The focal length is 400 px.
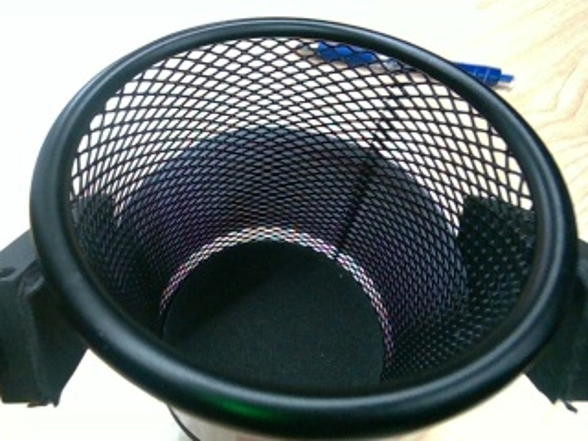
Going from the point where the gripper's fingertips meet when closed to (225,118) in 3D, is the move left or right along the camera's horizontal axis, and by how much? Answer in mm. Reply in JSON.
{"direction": "left", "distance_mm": 20}

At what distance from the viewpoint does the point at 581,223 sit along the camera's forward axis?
0.223 metres

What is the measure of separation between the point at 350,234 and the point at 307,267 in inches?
0.79

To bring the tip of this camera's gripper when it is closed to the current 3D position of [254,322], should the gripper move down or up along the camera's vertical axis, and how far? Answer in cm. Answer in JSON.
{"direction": "down", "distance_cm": 3.2}

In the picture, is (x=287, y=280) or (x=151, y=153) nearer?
(x=151, y=153)

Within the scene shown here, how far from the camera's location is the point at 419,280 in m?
0.117

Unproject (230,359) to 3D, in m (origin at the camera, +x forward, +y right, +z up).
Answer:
(0.123, -0.020, -0.043)

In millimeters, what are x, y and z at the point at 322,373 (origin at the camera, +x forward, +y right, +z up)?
(123, 9, -47)

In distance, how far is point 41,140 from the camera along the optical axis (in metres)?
0.223

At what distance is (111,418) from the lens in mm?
148

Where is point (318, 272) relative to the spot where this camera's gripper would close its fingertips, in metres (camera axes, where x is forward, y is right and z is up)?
(0.035, 0.008, -0.017)

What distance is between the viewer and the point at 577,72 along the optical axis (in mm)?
302

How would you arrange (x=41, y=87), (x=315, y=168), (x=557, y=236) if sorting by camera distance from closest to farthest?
(x=557, y=236), (x=315, y=168), (x=41, y=87)

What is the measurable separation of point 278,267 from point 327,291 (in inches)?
0.78

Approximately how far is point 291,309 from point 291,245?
0.088 ft

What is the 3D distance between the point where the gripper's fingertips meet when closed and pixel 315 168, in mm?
25

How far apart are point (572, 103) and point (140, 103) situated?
0.294m

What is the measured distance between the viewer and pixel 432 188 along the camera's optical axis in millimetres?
110

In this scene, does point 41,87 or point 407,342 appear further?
point 41,87

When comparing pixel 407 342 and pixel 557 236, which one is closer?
pixel 557 236

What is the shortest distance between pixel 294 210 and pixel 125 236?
61 millimetres

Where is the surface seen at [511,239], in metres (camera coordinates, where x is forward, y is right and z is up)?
(0.086, 0.045, -0.004)

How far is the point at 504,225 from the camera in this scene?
8.9cm

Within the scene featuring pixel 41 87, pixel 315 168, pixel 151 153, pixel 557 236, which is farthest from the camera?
pixel 41 87

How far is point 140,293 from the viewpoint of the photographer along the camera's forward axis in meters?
0.112

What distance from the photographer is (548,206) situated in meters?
0.077

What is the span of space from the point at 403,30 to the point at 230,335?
0.284 m
